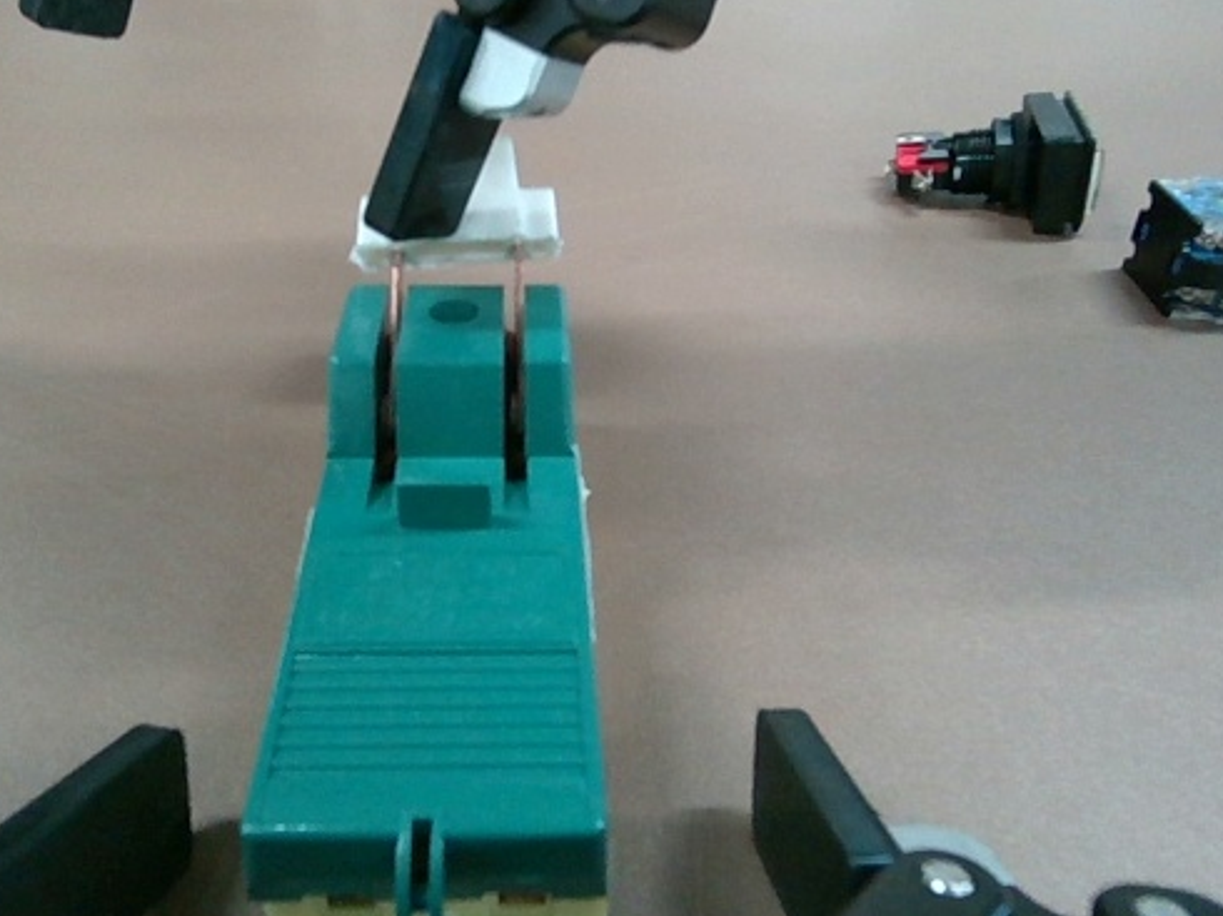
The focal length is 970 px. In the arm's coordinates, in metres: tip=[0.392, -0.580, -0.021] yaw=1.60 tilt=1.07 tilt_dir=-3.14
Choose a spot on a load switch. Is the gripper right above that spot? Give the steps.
Load switch: at (435, 660)
Going straight down, the gripper lands at: (468, 760)
Gap right in the picture ≈ -0.003 m
Gap up in the picture ≈ -0.012 m, ignoring height (the point only appears above the landing spot because of the viewpoint)
Picture right, in the arm's axes = (cos(yaw), sin(yaw)) = (cos(1.60), sin(1.60)) = (-0.029, 1.000)
Picture up, in the arm's axes = (-sin(yaw), cos(yaw)) = (-1.000, -0.029)
Move = gap right × picture right + gap up × picture up = -0.003 × (-0.029, 1.000) + (-0.012) × (-1.000, -0.029) = (0.012, -0.003) m
Target = tip + move = (0.392, -0.580) + (0.012, -0.003) = (0.404, -0.583) m
Distance to move = √(0.012² + (-0.003)²) = 0.012 m
Lined up (within 0.02 m)? 0.012 < 0.02, so yes
